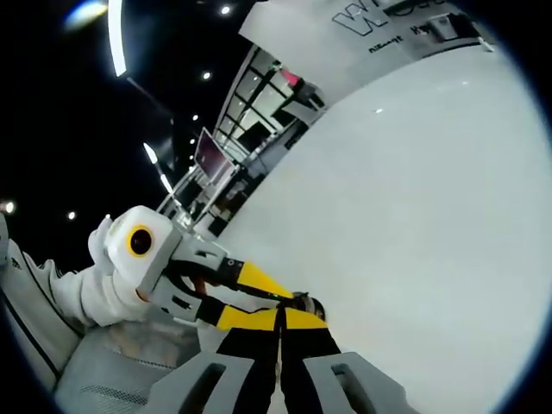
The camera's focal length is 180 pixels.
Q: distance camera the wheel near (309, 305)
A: The camera sees the wheel near (309, 305) at a depth of 12.2 cm.
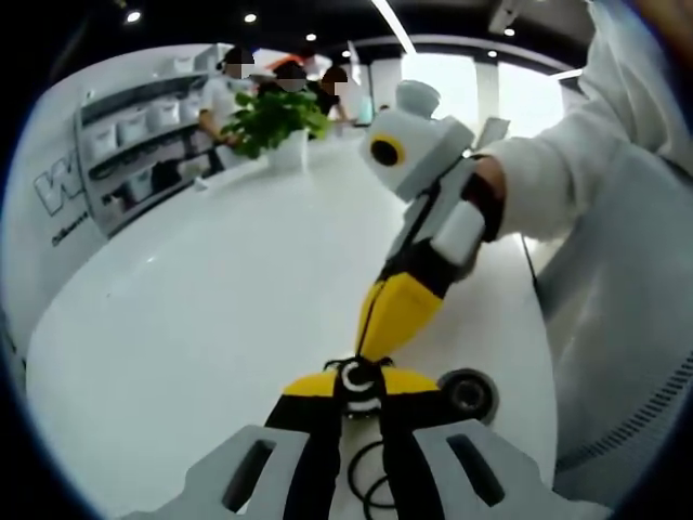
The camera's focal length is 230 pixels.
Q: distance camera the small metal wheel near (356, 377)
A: The camera sees the small metal wheel near (356, 377) at a depth of 11.7 cm.
